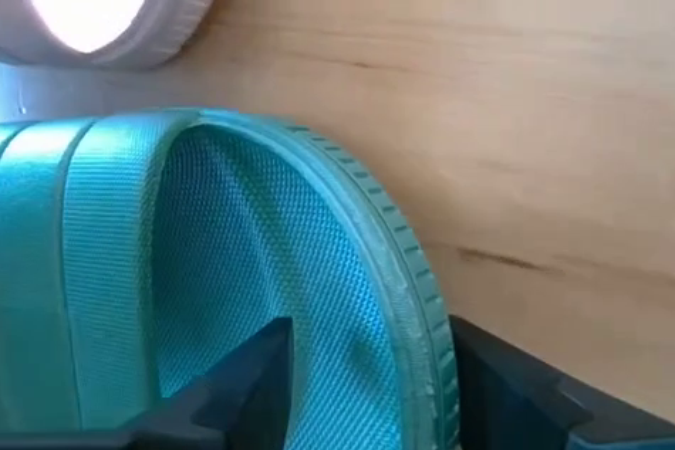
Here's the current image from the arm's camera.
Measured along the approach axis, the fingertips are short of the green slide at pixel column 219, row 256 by 2 cm.
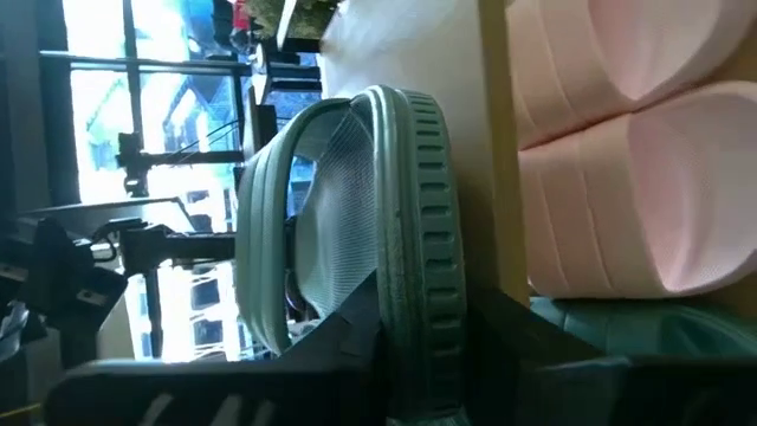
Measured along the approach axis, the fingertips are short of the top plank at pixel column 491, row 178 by 3 cm.
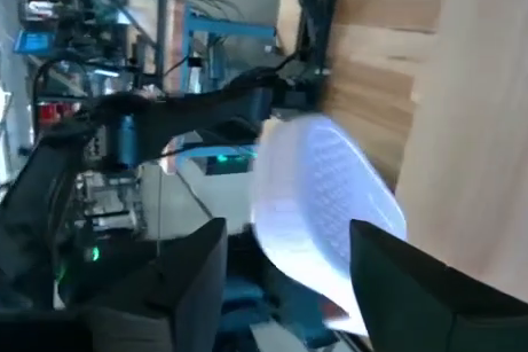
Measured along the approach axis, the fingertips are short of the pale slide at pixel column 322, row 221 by 5 cm.
